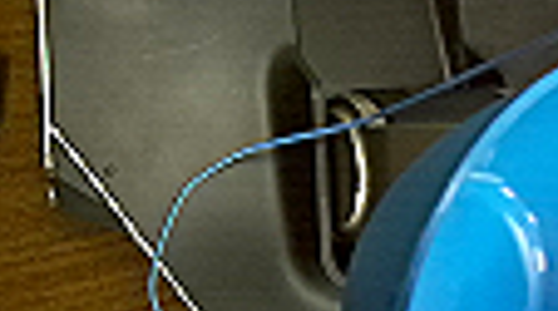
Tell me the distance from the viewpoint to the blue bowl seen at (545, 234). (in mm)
That's 185 mm.
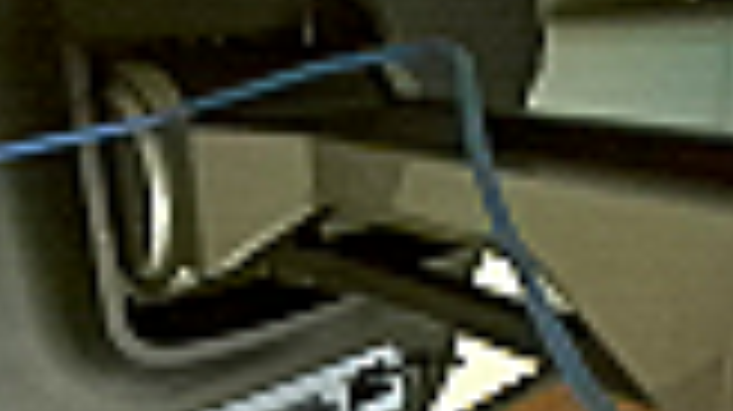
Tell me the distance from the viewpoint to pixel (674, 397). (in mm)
That's 202 mm.
